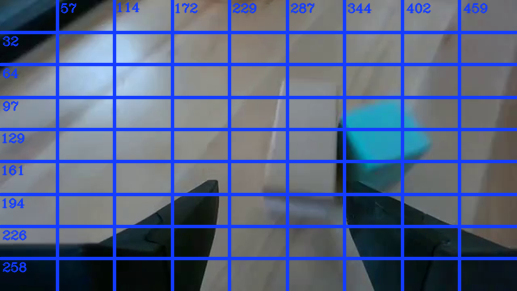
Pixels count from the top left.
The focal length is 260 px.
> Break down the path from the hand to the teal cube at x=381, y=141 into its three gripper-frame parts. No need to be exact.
right 0.04 m, up 0.02 m, forward 0.01 m
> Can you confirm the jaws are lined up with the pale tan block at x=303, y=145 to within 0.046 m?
yes
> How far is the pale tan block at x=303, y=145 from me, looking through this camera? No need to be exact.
about 0.12 m
